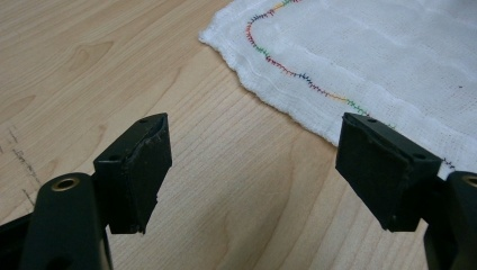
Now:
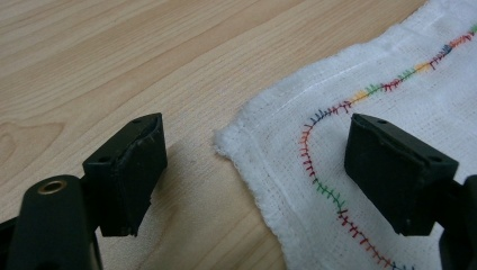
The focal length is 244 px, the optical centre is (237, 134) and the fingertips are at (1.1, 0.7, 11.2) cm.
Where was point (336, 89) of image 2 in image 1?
[264, 4]
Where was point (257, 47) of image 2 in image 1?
out of view
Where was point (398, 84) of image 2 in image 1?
out of view
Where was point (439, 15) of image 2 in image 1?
out of view
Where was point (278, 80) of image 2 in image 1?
[230, 2]
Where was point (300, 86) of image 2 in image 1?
[244, 5]
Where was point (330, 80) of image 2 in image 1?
[262, 2]
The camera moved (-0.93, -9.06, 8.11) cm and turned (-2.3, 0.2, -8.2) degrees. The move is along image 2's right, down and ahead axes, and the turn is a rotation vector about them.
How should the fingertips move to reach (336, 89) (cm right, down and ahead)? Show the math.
Match in image 1: (264, 4)
Lens distortion: small
Corrected for the turn = (264, 4) rotated by (2.3, -0.2, 8.2) degrees = (283, -3)
Disparity in y = -3 - 89 = -92 px
Pixels from centre = -3 - 134 = -137 px
Depth = (focal length * move down - pixels from centre * move ahead) / disparity = (244 * (-9.06) - (-137) * 8.11) / (-92) = (-2210.64 - (-1111.07)) / (-92) = -1099.57 / (-92) = 12.0 cm
Right of the camera = (x - centre x) * depth / focal length = (336 - 237) * 12.0 / 244 = 4.9 cm
Down from the camera = (y - centre y) * depth / focal length = (89 - 134) * 12.0 / 244 = -2.2 cm
From the fingertips = (right, down, depth) - fingertips = (4.9, -2.2, 12.0) - (1.1, 0.7, 11.2) = (3.8, -2.9, 0.8) cm
Would the fingertips close on that exact spot? no
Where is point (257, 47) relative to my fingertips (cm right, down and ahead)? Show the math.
Match in image 1: out of view, so can't triangulate
Depth by eye ~ 13.0 cm
Right of the camera = (x - centre x) * depth / focal length = (257 - 237) * 13.0 / 244 = 1.1 cm
Down from the camera = (y - centre y) * depth / focal length = (47 - 134) * 13.0 / 244 = -4.6 cm
From the fingertips = (right, down, depth) - fingertips = (1.1, -4.6, 13.0) - (1.1, 0.7, 11.2) = (0.0, -5.3, 1.8) cm
Would the fingertips close on that exact spot? no
